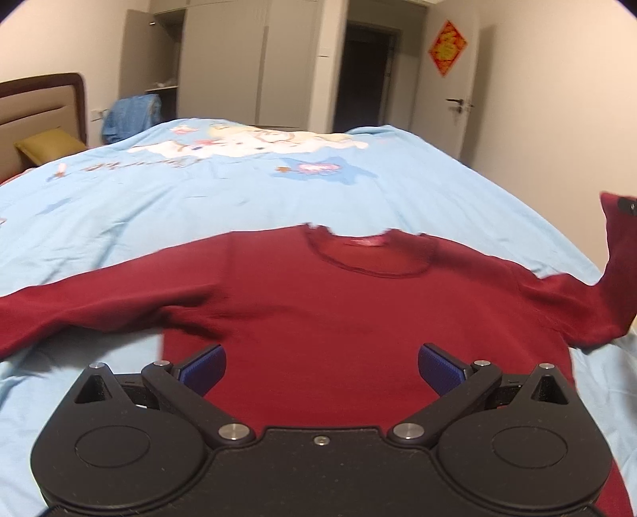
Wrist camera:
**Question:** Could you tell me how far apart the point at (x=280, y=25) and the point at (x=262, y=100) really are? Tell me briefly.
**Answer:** Just about 2.7 feet.

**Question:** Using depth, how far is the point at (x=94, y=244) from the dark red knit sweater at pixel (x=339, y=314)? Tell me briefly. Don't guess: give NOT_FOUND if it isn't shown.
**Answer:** It comes to 1.2 feet.

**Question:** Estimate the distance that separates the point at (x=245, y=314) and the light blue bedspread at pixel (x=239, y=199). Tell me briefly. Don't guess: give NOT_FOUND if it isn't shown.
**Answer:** Straight line: 1.1 feet.

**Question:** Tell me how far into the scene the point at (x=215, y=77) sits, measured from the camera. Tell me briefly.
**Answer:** 7.5 feet, roughly.

